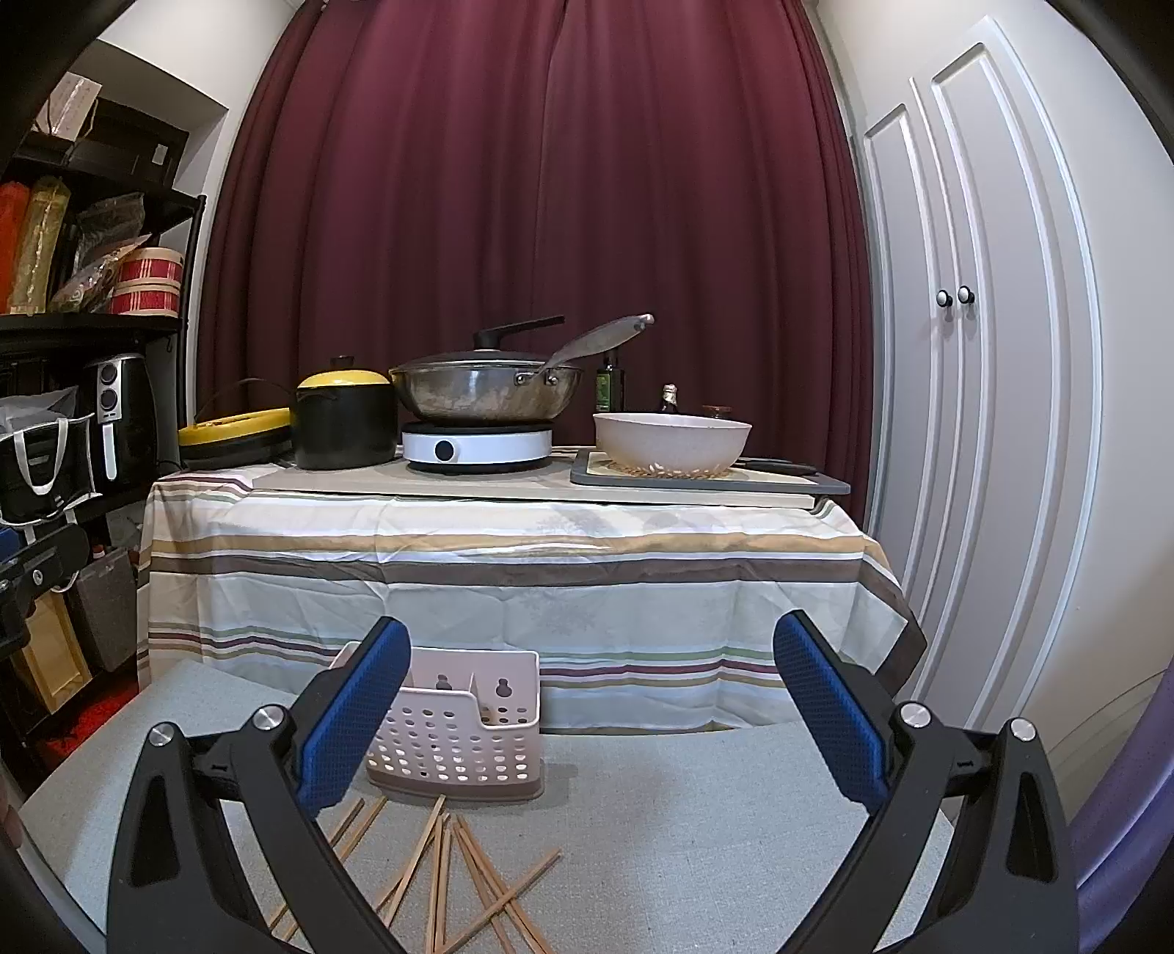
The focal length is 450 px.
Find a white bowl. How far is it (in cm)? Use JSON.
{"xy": [654, 445], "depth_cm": 57.0}
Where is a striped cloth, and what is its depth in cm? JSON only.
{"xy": [646, 610], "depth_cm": 52.1}
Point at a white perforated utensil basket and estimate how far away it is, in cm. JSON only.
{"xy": [458, 733], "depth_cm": 32.9}
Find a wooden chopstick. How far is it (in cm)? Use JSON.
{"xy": [340, 829], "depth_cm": 27.6}
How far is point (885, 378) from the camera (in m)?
0.881
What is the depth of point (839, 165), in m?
0.704
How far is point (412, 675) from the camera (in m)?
0.381
